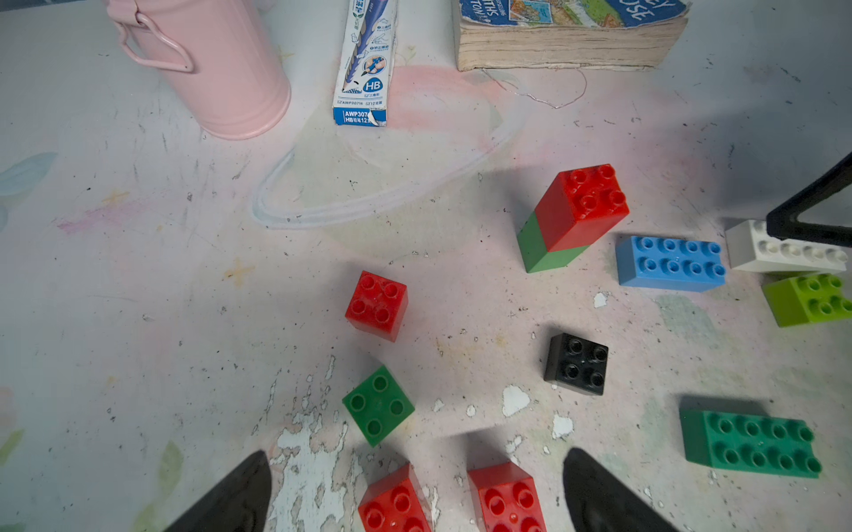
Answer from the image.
**Question:** which is deeper the book at (554, 34) or the small green brick at (377, 403)
**Answer:** book

**Question:** How wide is the small green brick at (377, 403) from the gripper's point of view, in millimeters? Digits only.
**Answer:** 31

